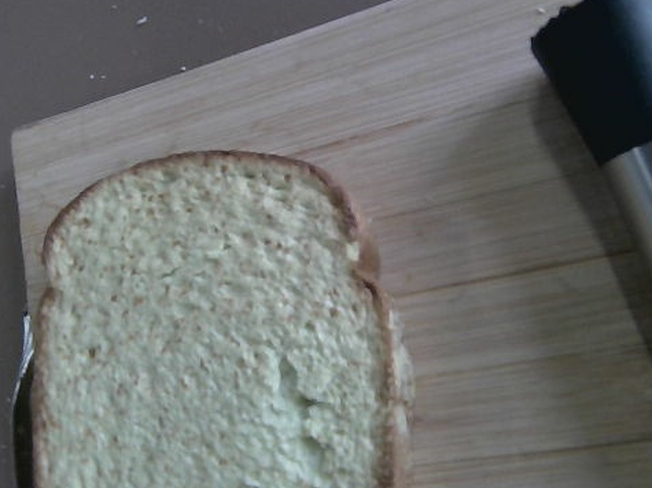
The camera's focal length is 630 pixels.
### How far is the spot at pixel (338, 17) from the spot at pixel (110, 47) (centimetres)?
The segment joining the spot at pixel (338, 17) and the spot at pixel (110, 47) has a length of 9.1 cm.

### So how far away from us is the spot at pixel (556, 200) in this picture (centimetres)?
From where the picture was taken, the spot at pixel (556, 200) is about 17.0 cm away.

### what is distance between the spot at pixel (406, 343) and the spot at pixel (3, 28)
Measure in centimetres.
The estimated distance from the spot at pixel (3, 28) to the spot at pixel (406, 343) is 20.9 cm.

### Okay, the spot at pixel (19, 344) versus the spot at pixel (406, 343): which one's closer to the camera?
Measured from the camera, the closer of the spot at pixel (19, 344) and the spot at pixel (406, 343) is the spot at pixel (406, 343).

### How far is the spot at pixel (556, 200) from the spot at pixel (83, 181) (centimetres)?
The vector from the spot at pixel (556, 200) to the spot at pixel (83, 181) has a length of 15.4 cm.

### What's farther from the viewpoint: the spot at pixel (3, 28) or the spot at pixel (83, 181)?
As for the spot at pixel (3, 28) and the spot at pixel (83, 181), the farther away is the spot at pixel (3, 28).

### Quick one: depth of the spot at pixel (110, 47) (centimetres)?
The camera is separated from the spot at pixel (110, 47) by 23.9 cm.

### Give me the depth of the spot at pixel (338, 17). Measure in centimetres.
From the look of it, the spot at pixel (338, 17) is 20.9 cm from the camera.

